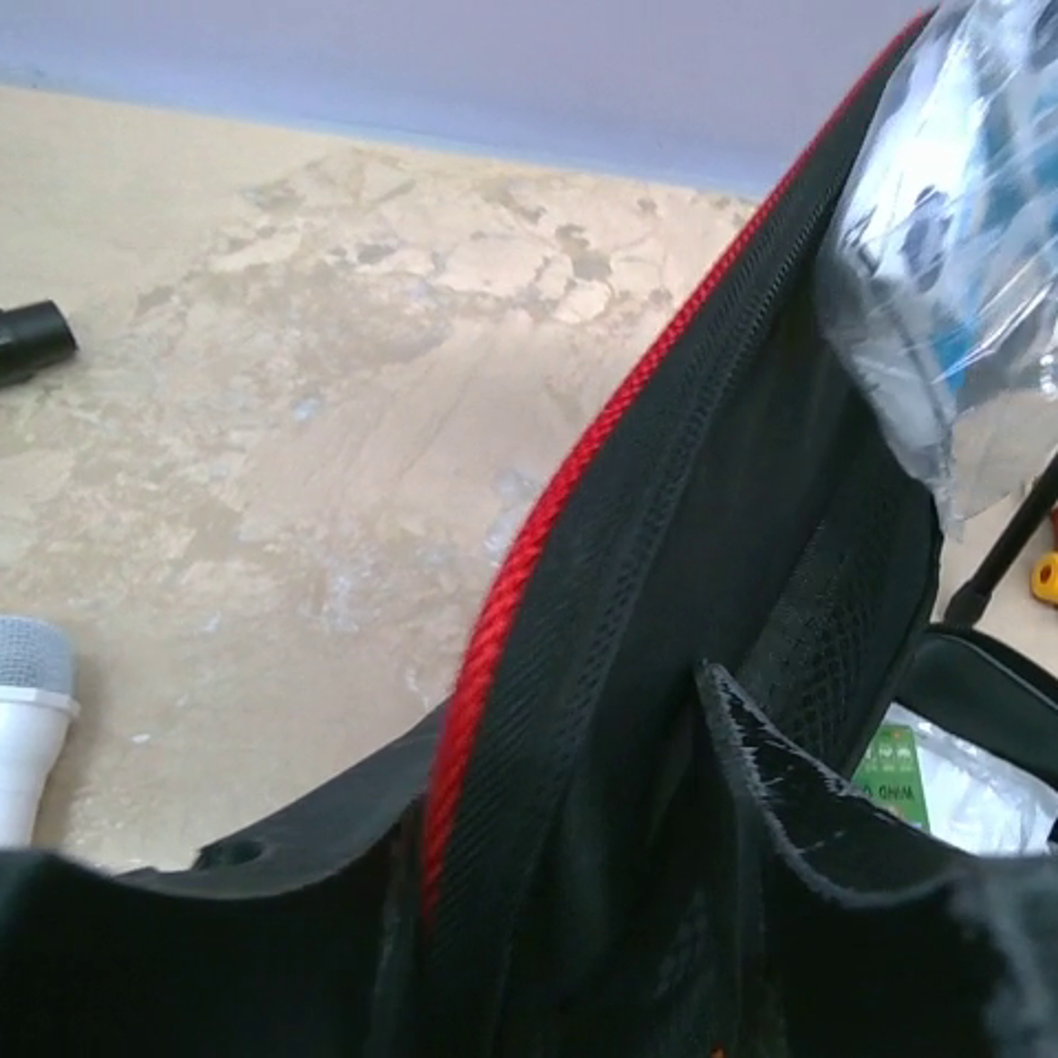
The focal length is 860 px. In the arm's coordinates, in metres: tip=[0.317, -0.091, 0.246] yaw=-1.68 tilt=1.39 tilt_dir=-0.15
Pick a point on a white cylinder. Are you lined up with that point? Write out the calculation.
White cylinder: at (1, 737)
Spot straight below the gripper: (605, 677)
Error right in the picture ≈ -0.166 m
Error up in the picture ≈ 0.034 m (as if seen from straight overhead; perspective puts the point's pixel below the landing spot)
Picture right, in the arm's axes = (cos(yaw), sin(yaw)) = (cos(-1.68), sin(-1.68)) = (-0.109, -0.994)
Picture up, in the arm's axes = (-sin(yaw), cos(yaw)) = (0.994, -0.109)
Move = error right × picture right + error up × picture up = -0.166 × (-0.109, -0.994) + 0.034 × (0.994, -0.109) = (0.052, 0.161) m
Target = tip + move = (0.317, -0.091) + (0.052, 0.161) = (0.369, 0.070) m
Length of the move = √(0.052² + 0.161²) = 0.169 m
Lined up (within 0.02 m)? 0.169 ≥ 0.02, so no
